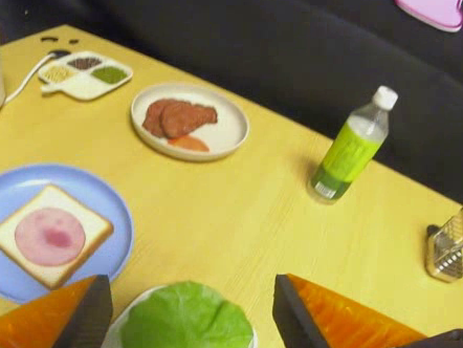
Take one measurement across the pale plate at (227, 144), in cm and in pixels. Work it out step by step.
Real span ≈ 20.0 cm
Edges: (130, 113), (249, 132)
Span in the image = √((249 − 130)² + (132 − 113)²) = 121 px
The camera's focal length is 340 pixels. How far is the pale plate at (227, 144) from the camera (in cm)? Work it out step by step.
Depth = focal length × real span ÷ span in the image = 340 × 20.0 ÷ 121 = 56.2 cm
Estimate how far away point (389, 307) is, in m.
0.345
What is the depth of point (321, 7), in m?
0.571
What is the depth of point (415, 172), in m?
0.663
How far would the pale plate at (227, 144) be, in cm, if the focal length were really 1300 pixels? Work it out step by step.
Depth = focal length × real span ÷ span in the image = 1300 × 20.0 ÷ 121 = 214.9 cm
